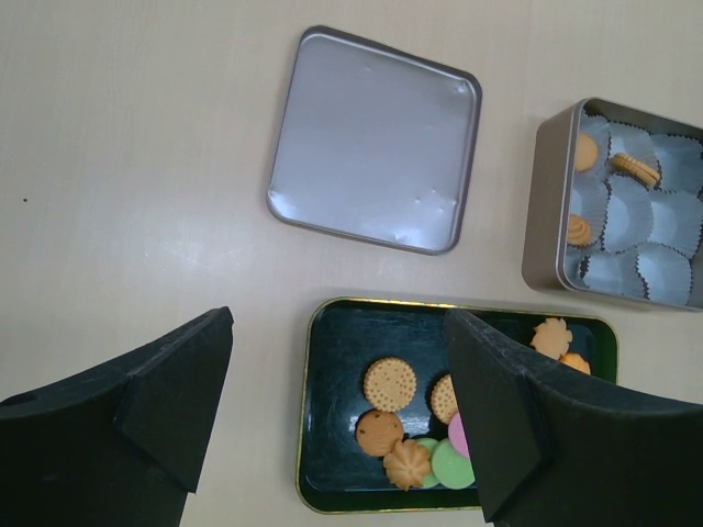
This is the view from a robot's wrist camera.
- depth offset the tin at <546, 209> relative to the surface at <63, 122> (inches): 2.6
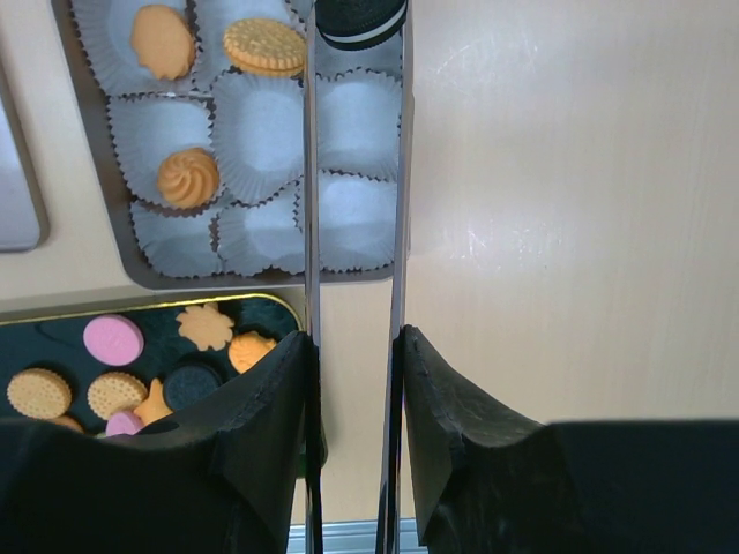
- depth offset the surface at <168, 77> relative to the surface at <226, 522> (inches): 8.4
